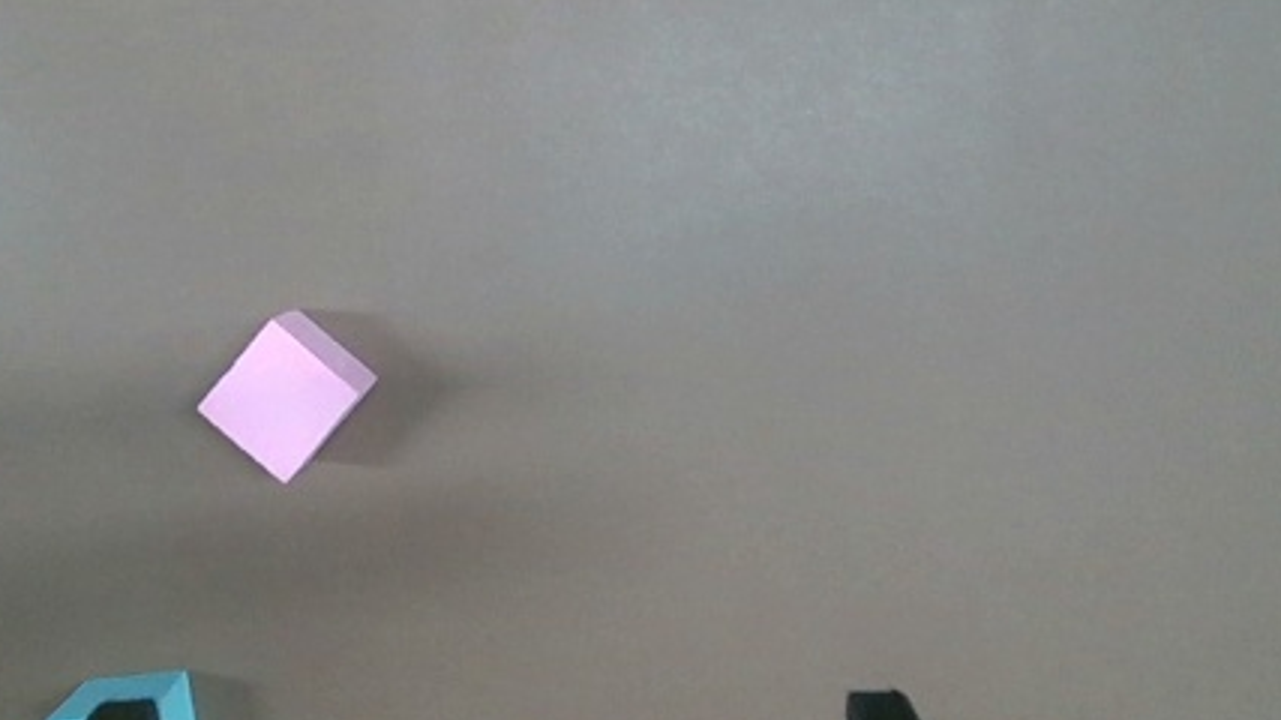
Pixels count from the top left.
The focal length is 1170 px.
**Question:** Suppose the fingers open to 200 mm. Is the pink block located at (295,385) too wide to slip between them? Format: JSON
**Answer:** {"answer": false}

**Question:** Which direction must the pink block located at (295,385) be moved, horizontally, to be centred in the photograph? Format: JSON
**Answer:** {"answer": "right"}

